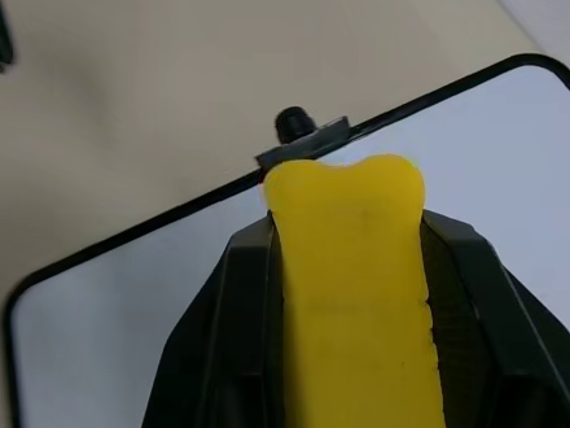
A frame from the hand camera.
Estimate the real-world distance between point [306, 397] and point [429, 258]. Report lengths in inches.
Approx. 1.2 inches.
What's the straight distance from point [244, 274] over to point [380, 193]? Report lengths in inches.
Approx. 1.3 inches.
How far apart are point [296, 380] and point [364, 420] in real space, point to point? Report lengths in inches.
Approx. 0.5 inches.
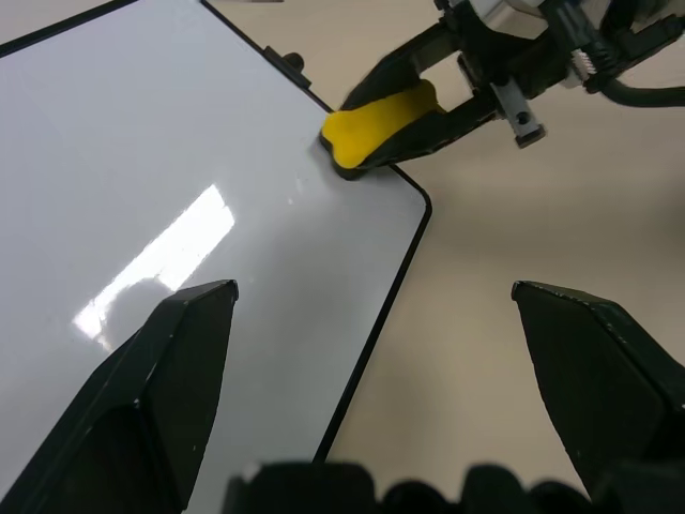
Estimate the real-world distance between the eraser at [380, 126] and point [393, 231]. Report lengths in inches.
Approx. 2.1 inches.
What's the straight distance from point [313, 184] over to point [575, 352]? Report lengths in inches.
Approx. 6.1 inches.
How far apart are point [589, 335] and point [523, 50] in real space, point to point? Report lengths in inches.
Approx. 5.4 inches.
